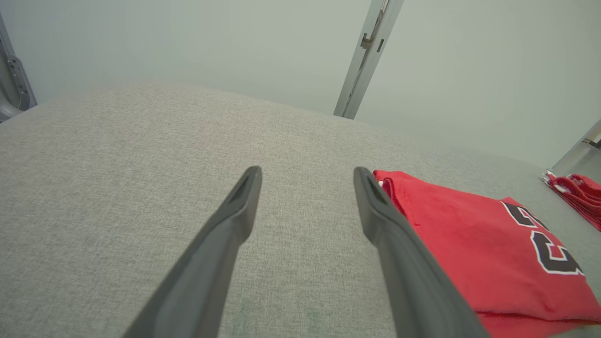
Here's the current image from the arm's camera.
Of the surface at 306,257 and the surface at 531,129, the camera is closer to the surface at 306,257.
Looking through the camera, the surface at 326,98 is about 740 millimetres away.
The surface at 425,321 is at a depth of 51 millimetres.
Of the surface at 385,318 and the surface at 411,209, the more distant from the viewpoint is the surface at 411,209.
